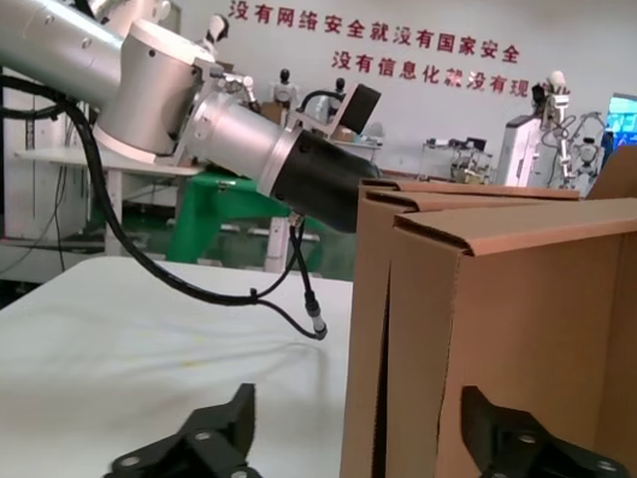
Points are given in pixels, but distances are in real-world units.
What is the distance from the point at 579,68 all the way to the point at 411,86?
1.69 meters

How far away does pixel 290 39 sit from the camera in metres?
4.30

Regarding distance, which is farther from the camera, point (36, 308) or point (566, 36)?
point (566, 36)

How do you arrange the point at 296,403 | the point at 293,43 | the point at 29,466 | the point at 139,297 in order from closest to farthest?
the point at 29,466
the point at 296,403
the point at 139,297
the point at 293,43

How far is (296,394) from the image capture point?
523mm

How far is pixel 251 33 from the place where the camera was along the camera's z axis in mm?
4284

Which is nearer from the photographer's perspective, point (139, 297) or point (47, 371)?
point (47, 371)

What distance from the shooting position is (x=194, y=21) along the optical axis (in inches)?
167.63

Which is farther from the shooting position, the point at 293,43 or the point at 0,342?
the point at 293,43

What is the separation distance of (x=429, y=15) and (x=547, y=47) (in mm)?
1202

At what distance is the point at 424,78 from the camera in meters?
4.41

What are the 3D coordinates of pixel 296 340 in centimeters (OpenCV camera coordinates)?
(-2.8, 13.5, 63.9)

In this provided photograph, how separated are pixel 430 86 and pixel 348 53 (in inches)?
33.01

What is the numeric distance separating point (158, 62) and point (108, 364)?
329 millimetres

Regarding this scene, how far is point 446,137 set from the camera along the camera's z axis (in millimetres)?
4511

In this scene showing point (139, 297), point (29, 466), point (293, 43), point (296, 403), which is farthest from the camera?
point (293, 43)

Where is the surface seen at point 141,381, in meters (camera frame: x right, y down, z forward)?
(-0.186, 0.150, 0.512)

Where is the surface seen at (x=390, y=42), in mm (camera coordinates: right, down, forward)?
(679, -1841, 4331)

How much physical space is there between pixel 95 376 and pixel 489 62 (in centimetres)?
467.8

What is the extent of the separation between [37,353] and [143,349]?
10.8 cm

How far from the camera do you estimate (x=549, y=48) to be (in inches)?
171.89

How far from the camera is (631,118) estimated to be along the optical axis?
4.47 metres

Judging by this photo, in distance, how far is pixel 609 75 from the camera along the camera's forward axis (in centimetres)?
441.5
